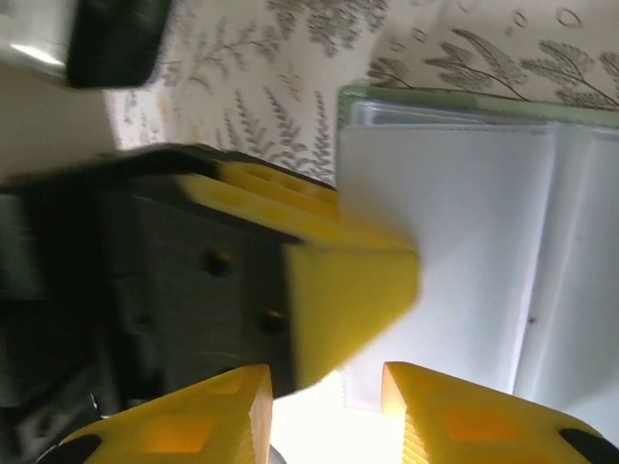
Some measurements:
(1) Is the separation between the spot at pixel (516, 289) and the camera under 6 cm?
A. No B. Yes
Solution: A
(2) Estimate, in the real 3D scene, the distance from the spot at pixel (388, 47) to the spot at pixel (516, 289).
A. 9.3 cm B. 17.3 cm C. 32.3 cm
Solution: A
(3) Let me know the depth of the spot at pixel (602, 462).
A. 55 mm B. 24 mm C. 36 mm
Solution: A
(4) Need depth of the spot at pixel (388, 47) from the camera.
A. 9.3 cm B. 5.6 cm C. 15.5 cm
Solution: C
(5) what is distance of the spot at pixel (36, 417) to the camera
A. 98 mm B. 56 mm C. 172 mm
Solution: A
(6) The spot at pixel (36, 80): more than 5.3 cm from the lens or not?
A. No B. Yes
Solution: B
